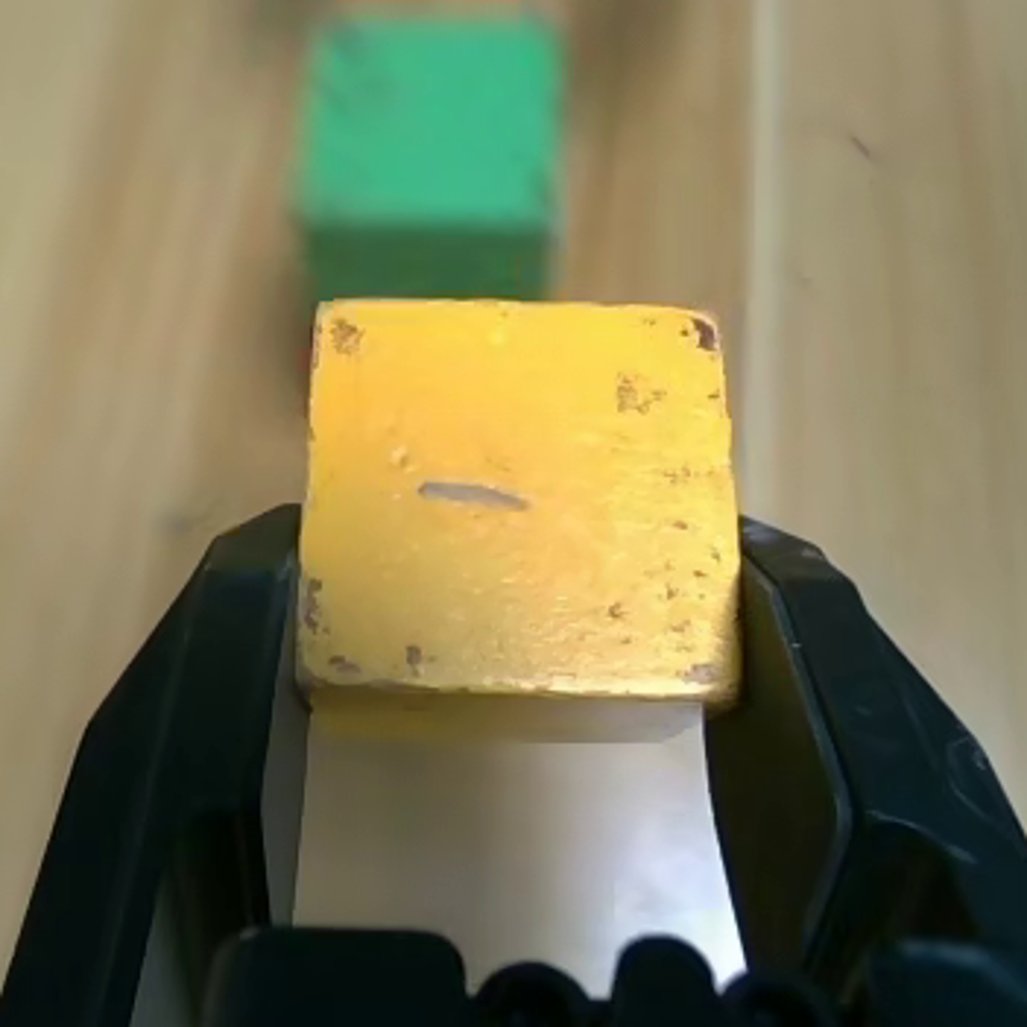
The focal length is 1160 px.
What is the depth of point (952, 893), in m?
0.073
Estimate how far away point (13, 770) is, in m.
0.216
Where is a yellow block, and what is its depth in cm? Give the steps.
Position in the image: (522, 516)
Edges: (305, 510), (735, 510)
Size in pixels = 735 - 305 = 430 px
True size: about 4.1 cm
Distance = focal length * true size / size in pixels = 1160 * 4.1 / 430 = 11.1 cm
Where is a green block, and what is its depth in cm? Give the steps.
Position in the image: (431, 115)
Edges: (302, 158), (560, 158)
Size in pixels = 560 - 302 = 258 px
True size: about 3.8 cm
Distance = focal length * true size / size in pixels = 1160 * 3.8 / 258 = 17.1 cm
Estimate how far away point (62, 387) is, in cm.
24.9
